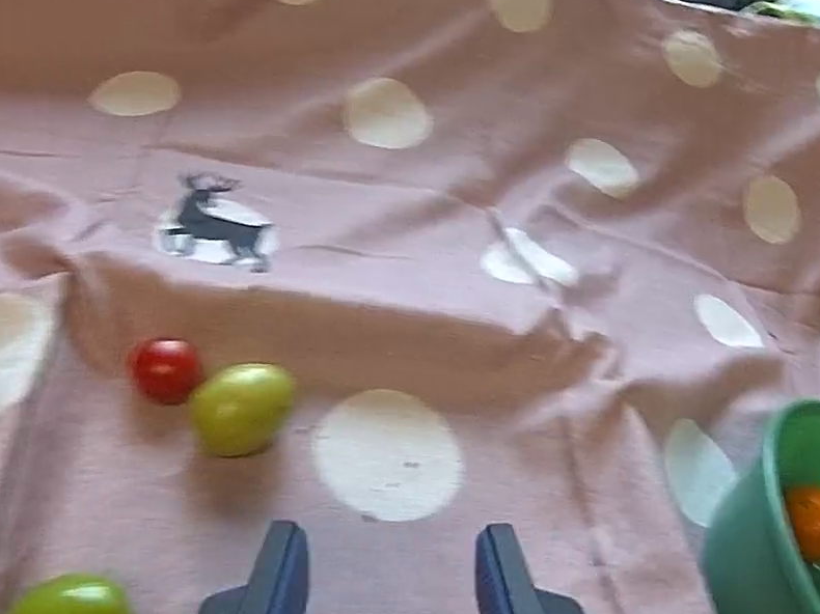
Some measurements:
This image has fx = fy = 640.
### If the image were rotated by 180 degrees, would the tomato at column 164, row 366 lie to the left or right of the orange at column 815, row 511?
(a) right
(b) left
a

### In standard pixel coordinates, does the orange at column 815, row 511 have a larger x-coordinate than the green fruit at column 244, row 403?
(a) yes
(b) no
a

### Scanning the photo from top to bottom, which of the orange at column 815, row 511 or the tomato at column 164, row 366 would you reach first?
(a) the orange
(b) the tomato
b

